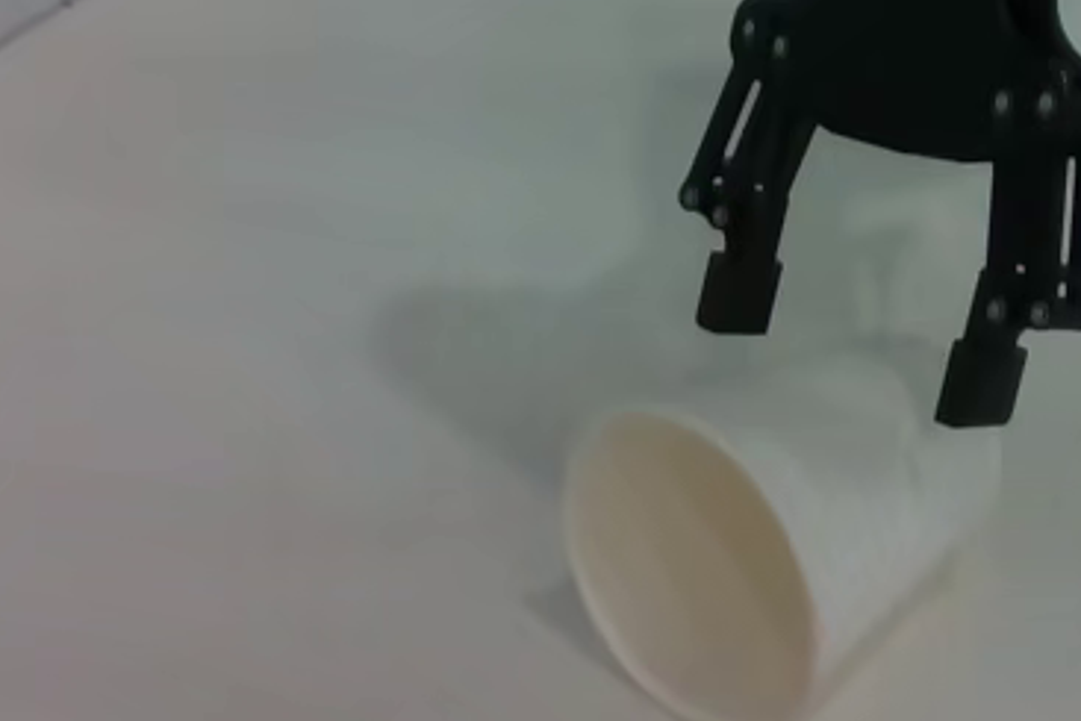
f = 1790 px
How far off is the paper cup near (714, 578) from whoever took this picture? approx. 39.1 cm
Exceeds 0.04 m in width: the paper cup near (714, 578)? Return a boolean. true
